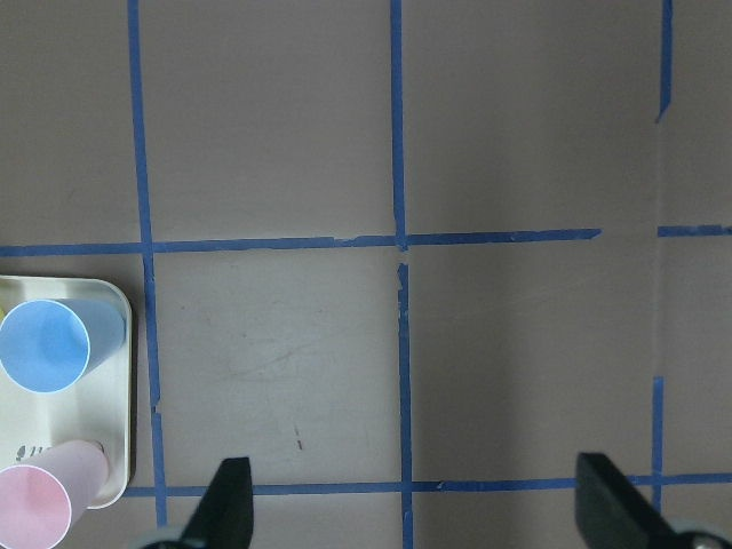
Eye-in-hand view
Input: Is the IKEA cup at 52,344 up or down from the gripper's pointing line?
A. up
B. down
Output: B
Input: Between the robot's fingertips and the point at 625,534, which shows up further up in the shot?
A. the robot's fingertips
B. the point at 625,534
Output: A
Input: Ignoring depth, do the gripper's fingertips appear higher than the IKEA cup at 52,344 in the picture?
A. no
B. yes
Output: A
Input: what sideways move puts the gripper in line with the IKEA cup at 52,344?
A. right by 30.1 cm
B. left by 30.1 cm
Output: B
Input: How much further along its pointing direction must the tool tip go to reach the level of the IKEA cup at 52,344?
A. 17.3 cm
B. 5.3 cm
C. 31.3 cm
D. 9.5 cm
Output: C
